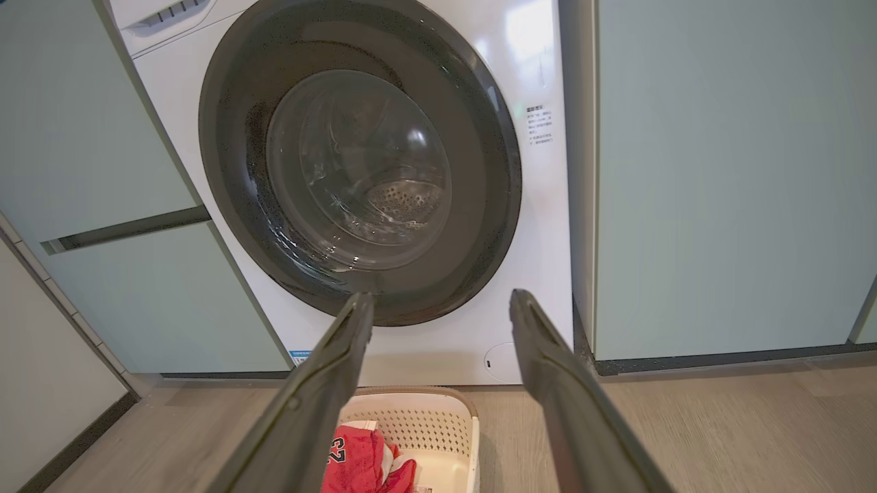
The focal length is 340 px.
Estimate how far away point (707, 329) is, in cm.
54.8
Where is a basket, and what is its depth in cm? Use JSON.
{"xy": [425, 416], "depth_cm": 55.7}
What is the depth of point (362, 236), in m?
0.575
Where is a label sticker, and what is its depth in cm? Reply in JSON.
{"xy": [537, 111], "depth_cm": 42.0}
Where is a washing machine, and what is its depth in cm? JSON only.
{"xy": [360, 114], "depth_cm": 47.0}
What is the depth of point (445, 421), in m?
0.546
